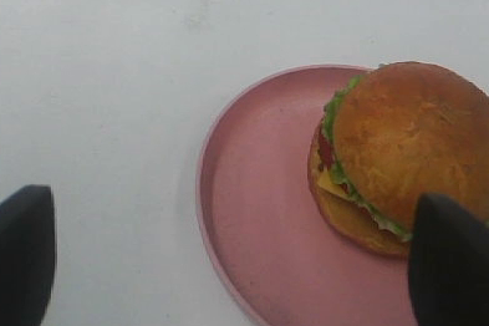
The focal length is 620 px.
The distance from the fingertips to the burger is 21.8 centimetres.
